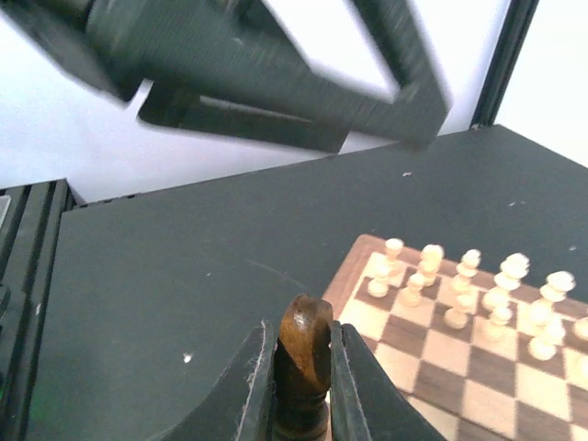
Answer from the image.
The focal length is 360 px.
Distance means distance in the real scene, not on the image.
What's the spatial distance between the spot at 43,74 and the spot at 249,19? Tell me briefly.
The distance is about 39.5 centimeters.
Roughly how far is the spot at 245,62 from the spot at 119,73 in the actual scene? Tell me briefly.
My estimate is 2.4 centimeters.
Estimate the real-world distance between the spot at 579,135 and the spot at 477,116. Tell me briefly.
approx 17.8 centimeters
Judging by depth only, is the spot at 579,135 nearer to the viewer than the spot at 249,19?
no
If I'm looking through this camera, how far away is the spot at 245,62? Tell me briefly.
I'd estimate 6.6 centimeters.
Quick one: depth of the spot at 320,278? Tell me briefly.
Approximately 34.8 centimeters.
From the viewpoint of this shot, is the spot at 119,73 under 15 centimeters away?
yes
